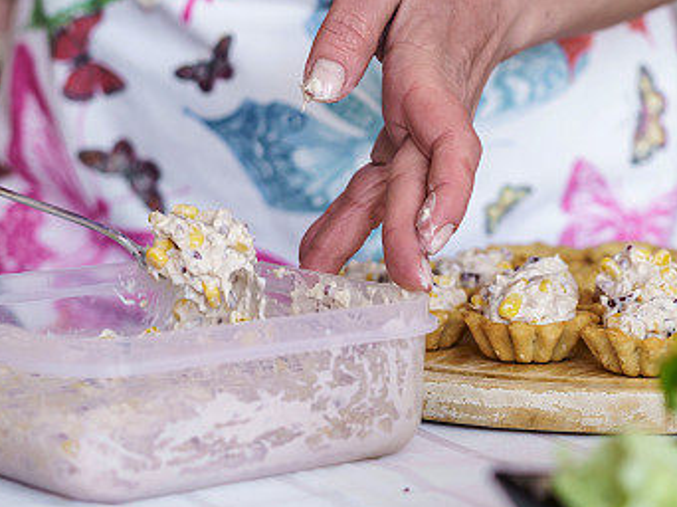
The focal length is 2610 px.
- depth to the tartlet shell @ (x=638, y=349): 1.013 m
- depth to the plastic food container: 0.899 m
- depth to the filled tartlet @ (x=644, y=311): 1.026 m
